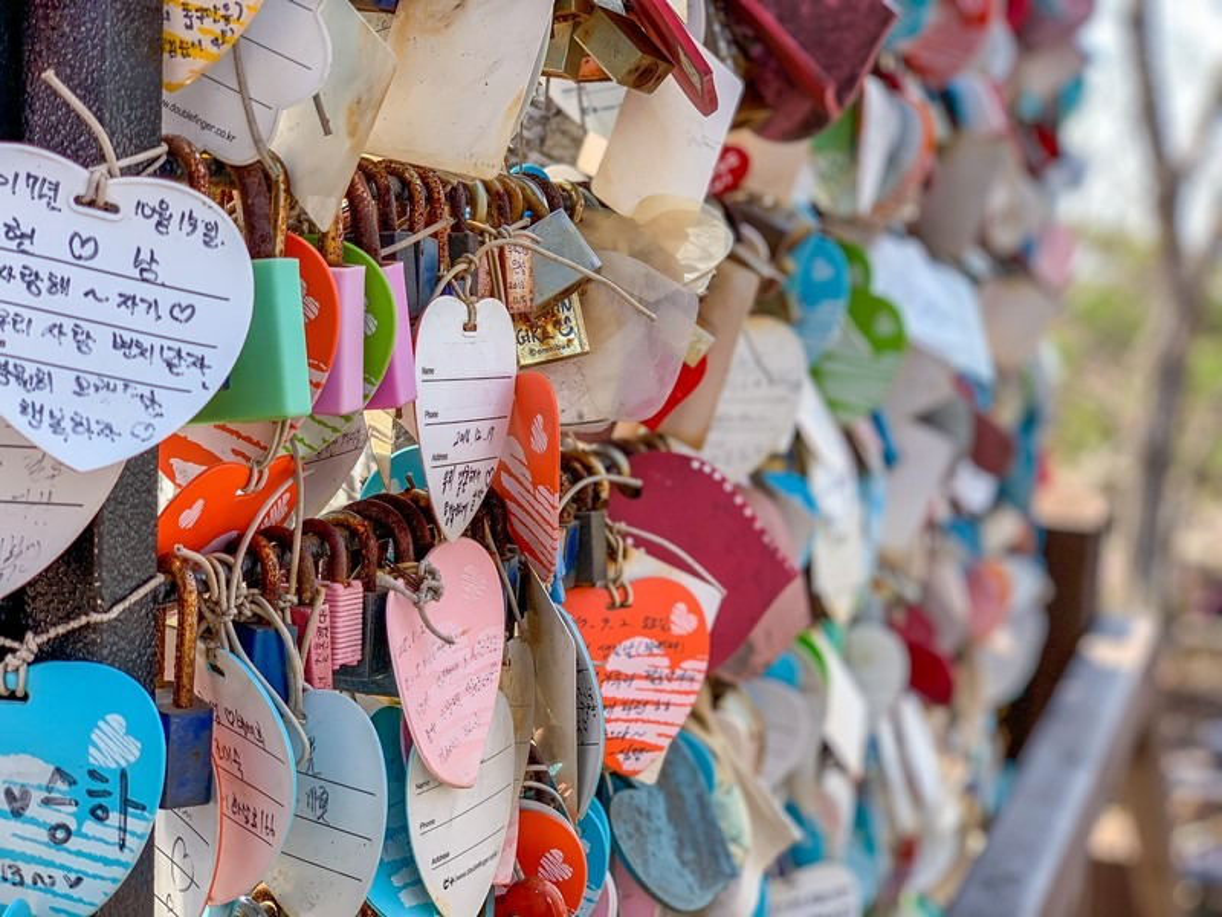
<question>Does the camera see the spot at pixel [543, 312] from a shorter distance than the love lock at [272, 314]?</question>
<answer>No.</answer>
<question>Estimate how far from the lens the heart-shaped tag at [454, 667] is. Answer in inches. Roughly is fine. Just the number.</question>
<answer>29</answer>
<question>Please tell me the depth of the red tag with white heart at [533, 473] as seen from the camera. Answer in inches. Roughly is fine. Just the number.</question>
<answer>30</answer>
<question>checking depth order, the spot at pixel [529, 259] or the red heart tag at [709, 538] nearer the camera?</question>
<answer>spot at pixel [529, 259]</answer>
<question>Using depth, how far is the red tag with white heart at [533, 473] from the red heart tag at [709, 538]? Answer in inches. Roughly is fine. Just the number.</question>
<answer>7</answer>
<question>How far apart are the spot at pixel [210, 654] and the love lock at [272, 314] in real space, point to point? Answer in inches. Roughly is fine. Just the number.</question>
<answer>4</answer>
<question>How far is the spot at pixel [210, 654] from where the picture was taken? Answer in inches. Roughly is fine. Just the number.</question>
<answer>26</answer>
<question>Measure the straight-line distance from the heart-shaped tag at [454, 667] to the spot at pixel [529, 259]. Answer in inches. Roughly is fine. Just the number.</question>
<answer>6</answer>
